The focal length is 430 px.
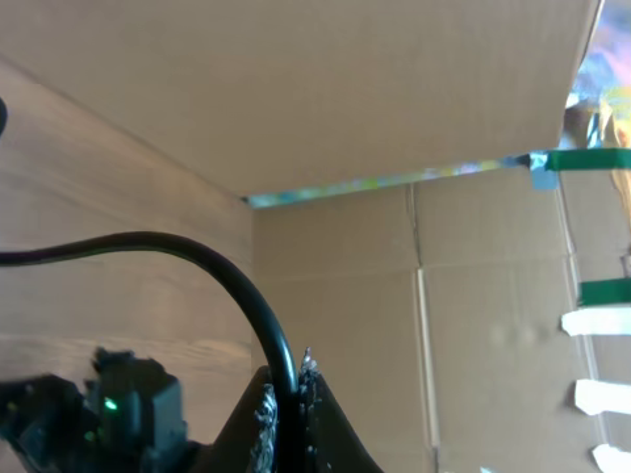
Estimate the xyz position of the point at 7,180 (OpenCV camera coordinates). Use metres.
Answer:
(-0.422, -0.076, 0.559)

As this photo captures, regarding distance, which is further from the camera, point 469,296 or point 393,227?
point 393,227

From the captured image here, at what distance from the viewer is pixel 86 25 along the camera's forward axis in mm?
534

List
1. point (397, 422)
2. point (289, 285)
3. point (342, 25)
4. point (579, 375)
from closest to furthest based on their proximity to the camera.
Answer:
point (342, 25), point (579, 375), point (397, 422), point (289, 285)

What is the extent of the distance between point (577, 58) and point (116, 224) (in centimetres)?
77.0

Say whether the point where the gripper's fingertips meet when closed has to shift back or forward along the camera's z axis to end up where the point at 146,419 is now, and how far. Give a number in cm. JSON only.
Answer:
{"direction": "forward", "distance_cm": 26.0}

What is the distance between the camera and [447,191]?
1.014 metres

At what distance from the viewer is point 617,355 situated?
82.4 centimetres

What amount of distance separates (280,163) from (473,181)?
0.445 meters

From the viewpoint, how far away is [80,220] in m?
0.665

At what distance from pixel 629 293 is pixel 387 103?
0.596 m

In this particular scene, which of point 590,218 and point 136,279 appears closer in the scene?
point 136,279

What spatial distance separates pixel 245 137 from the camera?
32.61 inches

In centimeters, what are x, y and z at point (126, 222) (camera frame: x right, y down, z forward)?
(-34.1, -2.5, 75.5)

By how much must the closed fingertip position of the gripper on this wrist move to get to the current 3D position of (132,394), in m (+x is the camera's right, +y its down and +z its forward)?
(-0.150, 0.101, 0.259)

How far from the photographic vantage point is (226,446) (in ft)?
0.195

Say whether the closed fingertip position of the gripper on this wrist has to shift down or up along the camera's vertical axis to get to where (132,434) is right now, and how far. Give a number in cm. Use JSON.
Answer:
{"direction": "down", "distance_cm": 13.8}

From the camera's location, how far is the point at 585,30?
57.5cm

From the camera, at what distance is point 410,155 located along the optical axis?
906 mm

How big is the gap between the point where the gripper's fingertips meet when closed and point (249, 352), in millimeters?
1044

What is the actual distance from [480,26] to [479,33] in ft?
0.043

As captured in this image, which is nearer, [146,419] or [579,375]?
[146,419]

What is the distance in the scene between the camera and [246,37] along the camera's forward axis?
1.898 feet

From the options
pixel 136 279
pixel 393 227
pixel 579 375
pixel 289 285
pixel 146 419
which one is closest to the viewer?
pixel 146 419

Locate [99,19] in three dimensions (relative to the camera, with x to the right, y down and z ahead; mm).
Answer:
(-276, -277, 527)

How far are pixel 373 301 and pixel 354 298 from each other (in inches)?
1.94

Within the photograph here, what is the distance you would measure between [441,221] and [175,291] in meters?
0.611
